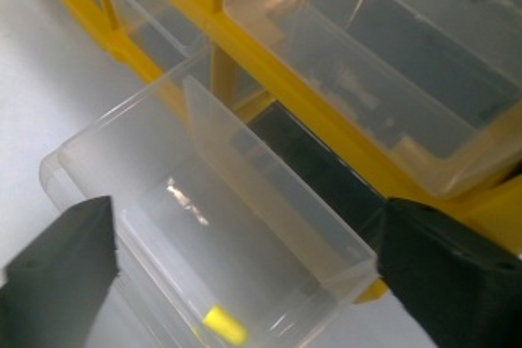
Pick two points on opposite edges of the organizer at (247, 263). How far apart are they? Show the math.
Actual span ≈ 11.6 cm
Edge pixels: (111, 113), (304, 346)
Span in the image = √((304 - 111)² + (346 - 113)²) = 303 px
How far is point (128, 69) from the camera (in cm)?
28.6
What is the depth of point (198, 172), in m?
0.250
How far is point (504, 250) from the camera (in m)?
0.068
